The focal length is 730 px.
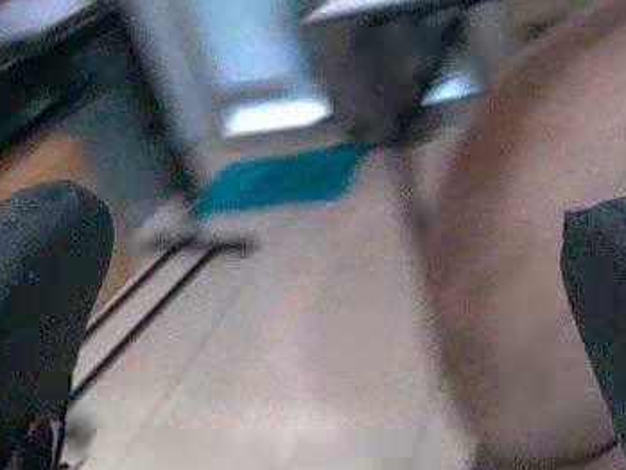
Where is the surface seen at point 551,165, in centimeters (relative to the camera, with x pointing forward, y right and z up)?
(65.8, 21.2, 6.2)

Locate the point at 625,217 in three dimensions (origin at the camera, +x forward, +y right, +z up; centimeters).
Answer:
(9.0, 3.8, 0.2)

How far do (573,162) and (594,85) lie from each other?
0.085 m

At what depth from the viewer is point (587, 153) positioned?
66.8 cm

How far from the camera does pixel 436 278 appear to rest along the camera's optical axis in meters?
0.649

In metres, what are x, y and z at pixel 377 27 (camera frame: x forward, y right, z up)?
(1.009, 0.091, 0.290)

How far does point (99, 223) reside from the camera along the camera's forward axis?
9.6cm

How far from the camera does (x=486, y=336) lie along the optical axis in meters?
0.631

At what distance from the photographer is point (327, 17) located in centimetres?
98.8

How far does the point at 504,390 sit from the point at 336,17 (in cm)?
56.4

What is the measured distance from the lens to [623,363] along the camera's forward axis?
91 millimetres

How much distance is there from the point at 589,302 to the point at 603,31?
27.38 inches

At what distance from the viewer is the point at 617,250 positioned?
8.9 cm

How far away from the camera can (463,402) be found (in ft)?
2.167

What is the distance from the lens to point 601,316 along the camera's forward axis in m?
0.095
